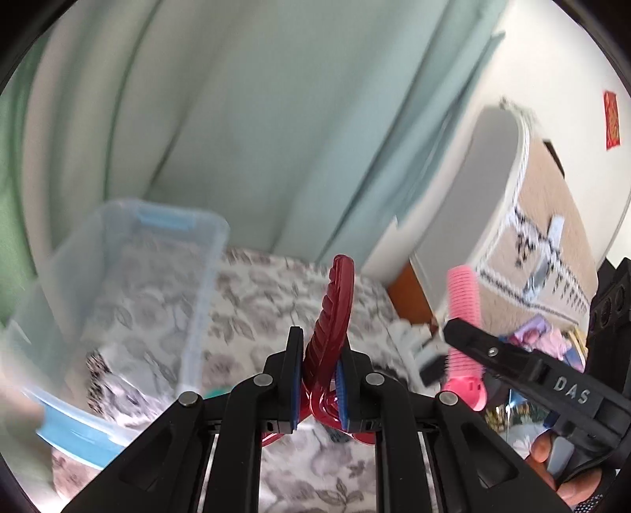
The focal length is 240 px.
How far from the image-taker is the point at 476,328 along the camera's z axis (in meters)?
0.093

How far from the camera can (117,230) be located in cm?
29.3

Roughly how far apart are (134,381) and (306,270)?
16.28 inches

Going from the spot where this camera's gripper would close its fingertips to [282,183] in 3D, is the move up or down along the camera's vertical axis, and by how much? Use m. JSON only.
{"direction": "up", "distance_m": 0.194}

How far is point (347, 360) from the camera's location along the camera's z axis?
3.62 inches

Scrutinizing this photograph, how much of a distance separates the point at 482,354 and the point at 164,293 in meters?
0.415

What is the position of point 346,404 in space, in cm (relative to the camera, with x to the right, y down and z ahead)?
(1.1, 4.4, 7.1)

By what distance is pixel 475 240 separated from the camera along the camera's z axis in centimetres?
37.1

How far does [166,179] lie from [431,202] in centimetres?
56.5

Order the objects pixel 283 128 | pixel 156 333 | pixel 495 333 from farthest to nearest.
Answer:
pixel 495 333
pixel 283 128
pixel 156 333

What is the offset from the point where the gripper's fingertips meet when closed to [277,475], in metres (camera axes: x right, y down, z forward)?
(-0.044, 0.206, 0.075)

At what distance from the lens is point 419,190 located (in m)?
0.412

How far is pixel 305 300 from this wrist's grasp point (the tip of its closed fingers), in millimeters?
339

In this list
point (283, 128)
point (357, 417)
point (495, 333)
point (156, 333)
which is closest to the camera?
point (357, 417)

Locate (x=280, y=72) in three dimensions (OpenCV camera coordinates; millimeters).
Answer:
(-51, -299, 269)

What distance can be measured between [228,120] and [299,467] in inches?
19.77

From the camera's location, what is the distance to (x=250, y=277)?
0.461 metres

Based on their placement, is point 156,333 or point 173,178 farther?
point 173,178

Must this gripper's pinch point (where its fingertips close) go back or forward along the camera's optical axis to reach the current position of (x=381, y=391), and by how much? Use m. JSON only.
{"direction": "back", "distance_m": 0.060}

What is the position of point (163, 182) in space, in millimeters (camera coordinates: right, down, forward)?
(-294, -172, 376)

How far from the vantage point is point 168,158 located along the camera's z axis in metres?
0.344

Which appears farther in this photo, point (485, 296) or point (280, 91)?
point (485, 296)

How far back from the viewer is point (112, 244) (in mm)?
309

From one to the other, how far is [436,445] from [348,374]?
4.3 cm

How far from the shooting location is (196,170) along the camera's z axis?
1.209 feet

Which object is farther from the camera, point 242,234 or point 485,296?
point 242,234

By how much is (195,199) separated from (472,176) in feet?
1.849
